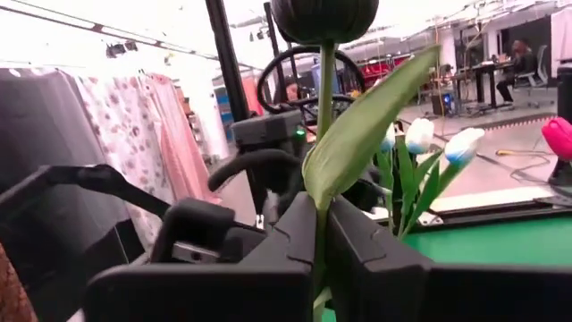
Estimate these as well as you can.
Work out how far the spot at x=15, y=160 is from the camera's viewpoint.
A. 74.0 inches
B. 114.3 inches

A

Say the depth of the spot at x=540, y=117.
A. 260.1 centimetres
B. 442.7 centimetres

B

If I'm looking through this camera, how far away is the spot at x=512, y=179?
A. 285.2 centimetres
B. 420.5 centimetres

A

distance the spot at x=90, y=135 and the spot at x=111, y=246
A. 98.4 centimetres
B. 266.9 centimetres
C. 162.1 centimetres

A

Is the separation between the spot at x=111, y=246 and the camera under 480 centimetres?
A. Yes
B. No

A

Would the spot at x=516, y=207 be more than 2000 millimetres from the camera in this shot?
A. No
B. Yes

A

